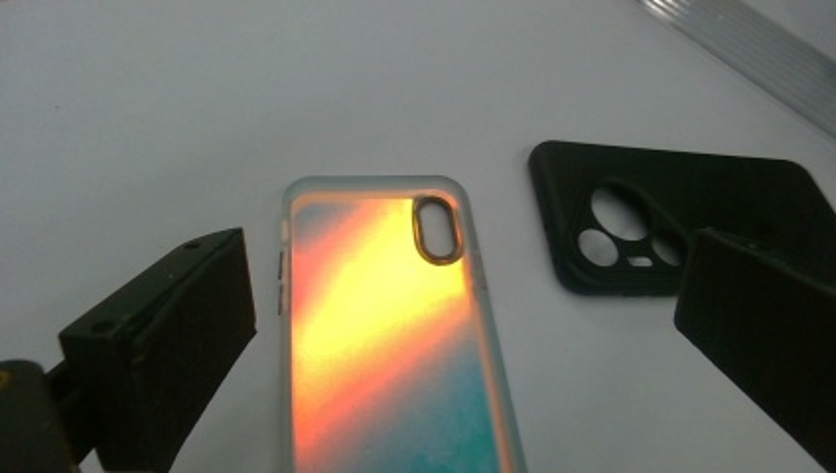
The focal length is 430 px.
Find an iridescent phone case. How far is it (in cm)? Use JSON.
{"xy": [395, 401], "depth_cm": 14.4}
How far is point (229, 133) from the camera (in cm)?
18.3
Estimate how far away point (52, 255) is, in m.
0.14
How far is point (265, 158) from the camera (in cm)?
18.0
